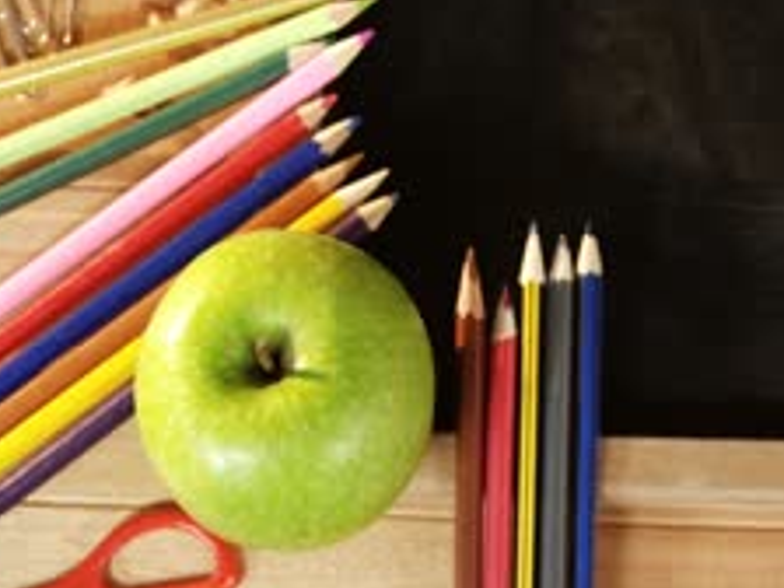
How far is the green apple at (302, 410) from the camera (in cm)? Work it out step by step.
Opposite edges: (282, 230), (282, 551)
Physical size ≈ 11.3 cm
Size in the image = 551 - 230 = 321 px
Focal length ≈ 1760 px
Depth = focal length × physical size / size in the image = 1760 × 11.3 / 321 = 62.0 cm
